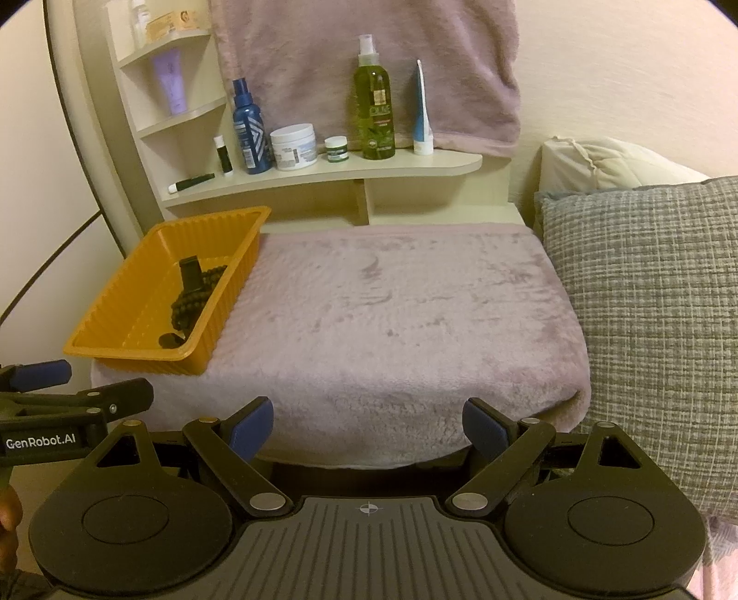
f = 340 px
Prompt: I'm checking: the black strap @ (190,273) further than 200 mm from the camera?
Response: yes

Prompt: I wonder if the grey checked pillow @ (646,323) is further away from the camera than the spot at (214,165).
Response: no

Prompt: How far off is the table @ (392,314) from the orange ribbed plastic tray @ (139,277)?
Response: 367 mm

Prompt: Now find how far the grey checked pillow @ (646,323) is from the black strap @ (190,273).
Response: 500 mm

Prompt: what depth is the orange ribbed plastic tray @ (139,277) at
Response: 416 mm

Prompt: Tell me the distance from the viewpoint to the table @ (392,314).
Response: 362 mm

